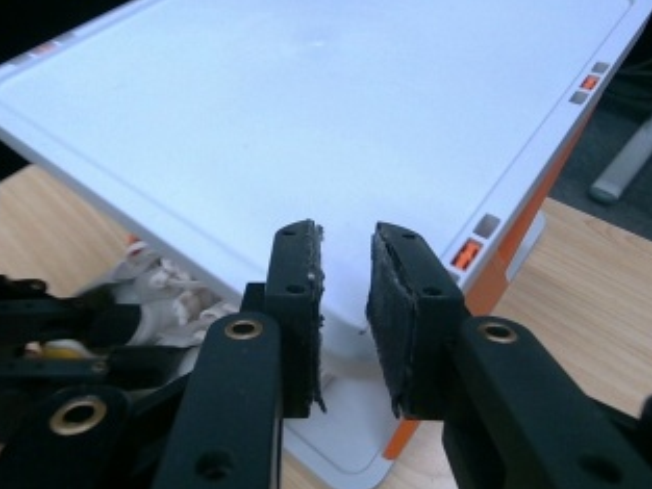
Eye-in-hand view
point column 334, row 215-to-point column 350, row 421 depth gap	0.113 metres
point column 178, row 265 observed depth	0.143 metres
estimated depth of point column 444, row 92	0.190 metres
